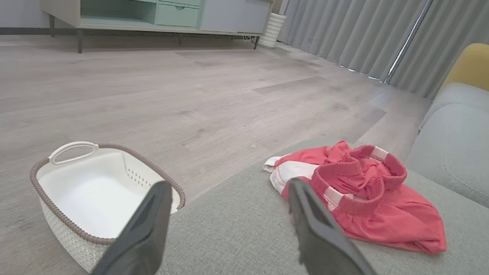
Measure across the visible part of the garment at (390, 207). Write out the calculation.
Physical span ≈ 20.9 cm
Opposite edges: (296, 152), (444, 239)
Span in pixels = sqrt((444 - 296)^2 + (239 - 152)^2) = 172 px
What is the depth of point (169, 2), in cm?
203.0
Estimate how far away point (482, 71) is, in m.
2.263
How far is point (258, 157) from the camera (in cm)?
119.2
